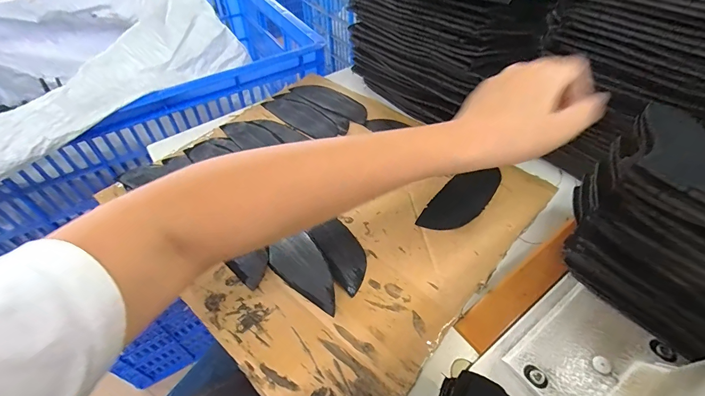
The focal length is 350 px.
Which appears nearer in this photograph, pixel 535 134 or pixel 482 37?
pixel 535 134

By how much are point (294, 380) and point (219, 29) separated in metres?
0.60

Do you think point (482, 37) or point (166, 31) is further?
point (166, 31)

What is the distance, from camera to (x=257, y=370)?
285 millimetres

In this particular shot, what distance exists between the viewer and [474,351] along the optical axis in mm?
293

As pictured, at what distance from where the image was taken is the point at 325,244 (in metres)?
0.34

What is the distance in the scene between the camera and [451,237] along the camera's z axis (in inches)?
14.15

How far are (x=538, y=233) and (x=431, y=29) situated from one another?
25.3 centimetres

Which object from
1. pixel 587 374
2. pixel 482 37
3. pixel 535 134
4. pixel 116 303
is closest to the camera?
pixel 116 303

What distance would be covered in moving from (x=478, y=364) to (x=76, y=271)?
0.28m

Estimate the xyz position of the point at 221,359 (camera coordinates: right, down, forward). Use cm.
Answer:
(-16.4, 20.3, 44.5)

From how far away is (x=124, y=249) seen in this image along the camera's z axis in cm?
19.7

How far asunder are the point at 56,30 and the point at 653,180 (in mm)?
1007

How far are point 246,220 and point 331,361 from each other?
14.2cm

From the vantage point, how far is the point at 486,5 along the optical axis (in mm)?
350

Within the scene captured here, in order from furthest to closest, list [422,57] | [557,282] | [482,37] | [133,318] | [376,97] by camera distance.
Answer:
[376,97] → [422,57] → [482,37] → [557,282] → [133,318]

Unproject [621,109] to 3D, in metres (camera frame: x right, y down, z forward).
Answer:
(0.249, -0.082, 0.328)

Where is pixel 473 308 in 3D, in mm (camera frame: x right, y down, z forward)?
(107, 98, 314)

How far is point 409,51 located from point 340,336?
13.35 inches

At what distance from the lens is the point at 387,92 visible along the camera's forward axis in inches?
20.08

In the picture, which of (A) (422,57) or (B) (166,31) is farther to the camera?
(B) (166,31)

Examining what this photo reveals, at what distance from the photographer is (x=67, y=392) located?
0.17 meters

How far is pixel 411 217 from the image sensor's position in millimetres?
379
